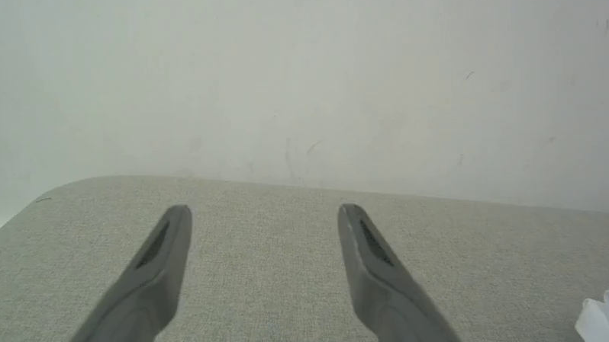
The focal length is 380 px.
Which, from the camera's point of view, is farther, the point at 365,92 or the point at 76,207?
the point at 365,92

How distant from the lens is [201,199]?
15.70 inches

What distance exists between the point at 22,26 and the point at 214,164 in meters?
0.319

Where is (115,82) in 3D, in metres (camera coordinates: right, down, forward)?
(-0.264, -0.124, 0.502)

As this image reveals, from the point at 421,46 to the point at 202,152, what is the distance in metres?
0.344

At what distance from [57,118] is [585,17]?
0.738m

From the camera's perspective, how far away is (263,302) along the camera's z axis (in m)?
0.273

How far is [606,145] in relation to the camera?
58.5 centimetres

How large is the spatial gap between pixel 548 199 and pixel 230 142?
520 mm

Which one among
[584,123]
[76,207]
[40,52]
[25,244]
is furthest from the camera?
[584,123]

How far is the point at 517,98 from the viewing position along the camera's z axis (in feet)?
1.772

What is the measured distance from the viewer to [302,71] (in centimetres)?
50.7

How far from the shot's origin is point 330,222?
1.218 feet

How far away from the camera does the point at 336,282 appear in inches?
11.61

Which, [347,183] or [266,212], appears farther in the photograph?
[347,183]

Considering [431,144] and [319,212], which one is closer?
[319,212]

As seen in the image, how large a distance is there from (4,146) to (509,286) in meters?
0.683

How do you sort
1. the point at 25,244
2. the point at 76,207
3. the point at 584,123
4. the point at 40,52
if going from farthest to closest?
the point at 584,123 → the point at 40,52 → the point at 76,207 → the point at 25,244

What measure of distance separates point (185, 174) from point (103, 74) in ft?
0.618

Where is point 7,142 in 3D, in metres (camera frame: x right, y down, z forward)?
(-0.459, -0.044, 0.538)

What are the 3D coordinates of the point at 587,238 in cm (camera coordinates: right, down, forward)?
(28.2, 6.8, 38.7)

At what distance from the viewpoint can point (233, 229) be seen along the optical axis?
0.349 metres

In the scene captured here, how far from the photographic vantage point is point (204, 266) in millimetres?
301
